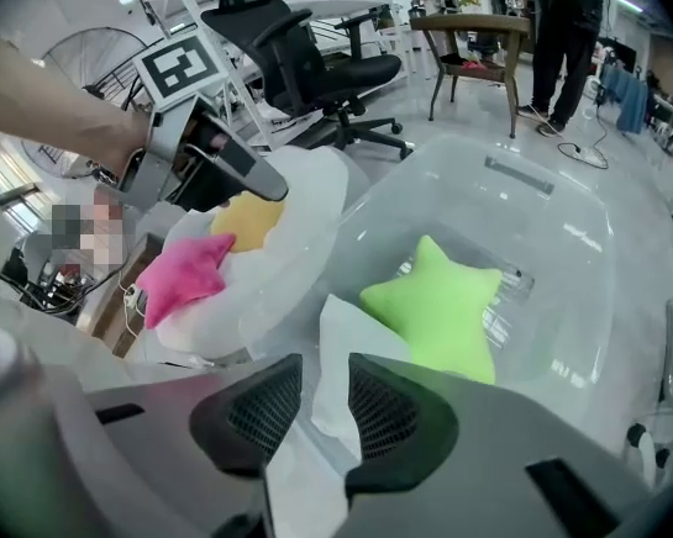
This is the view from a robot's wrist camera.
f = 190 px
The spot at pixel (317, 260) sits 31.5 centimeters from the camera.
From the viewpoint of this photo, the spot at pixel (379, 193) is 33.4 centimeters away.
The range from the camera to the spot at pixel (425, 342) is 31.8 centimeters.
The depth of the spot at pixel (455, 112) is 96.6 centimeters.
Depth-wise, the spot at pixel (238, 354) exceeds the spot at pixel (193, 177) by 22.4 centimeters.
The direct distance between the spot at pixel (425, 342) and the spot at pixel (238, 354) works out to 39.7 centimeters.
